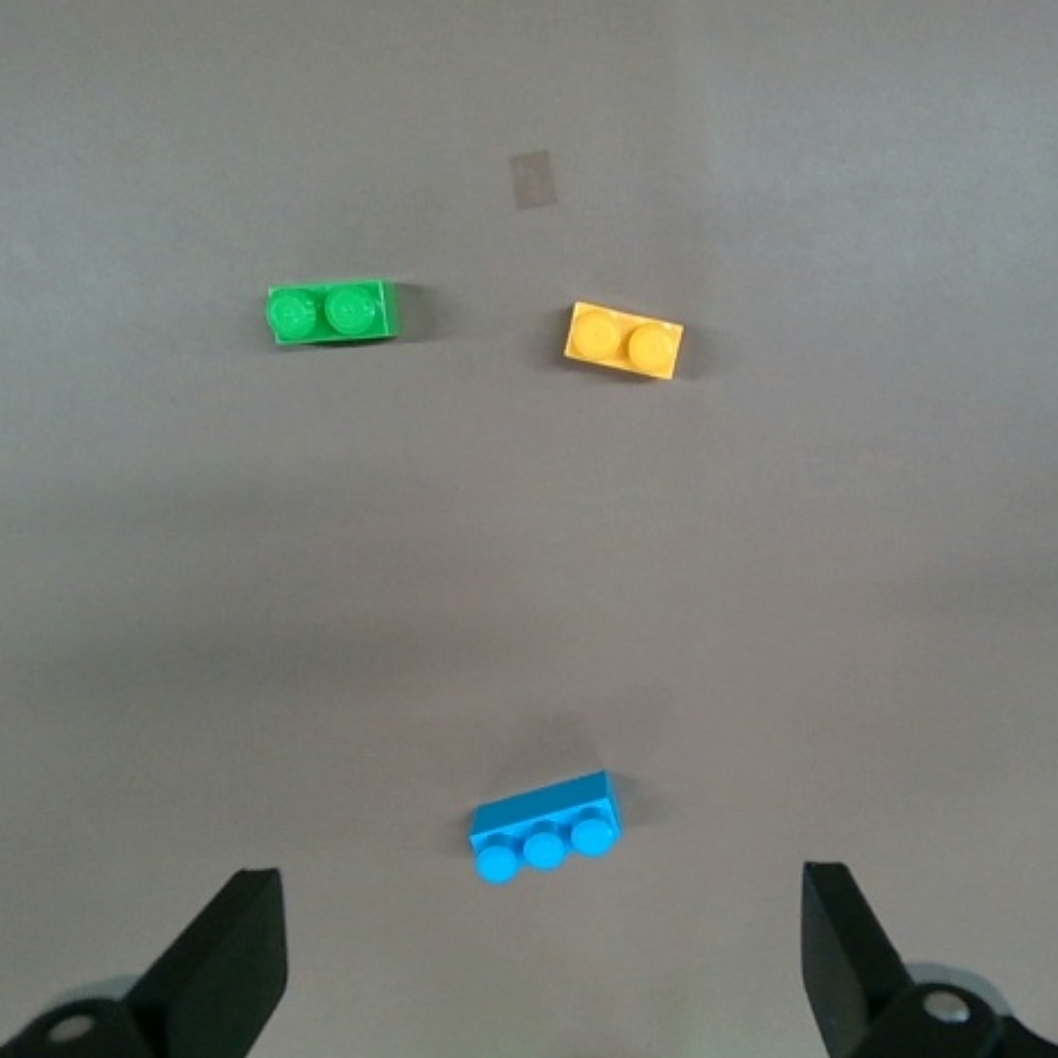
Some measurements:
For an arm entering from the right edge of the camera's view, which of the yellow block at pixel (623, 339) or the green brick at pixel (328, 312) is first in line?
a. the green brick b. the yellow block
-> b. the yellow block
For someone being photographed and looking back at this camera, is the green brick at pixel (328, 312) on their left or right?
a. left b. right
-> b. right
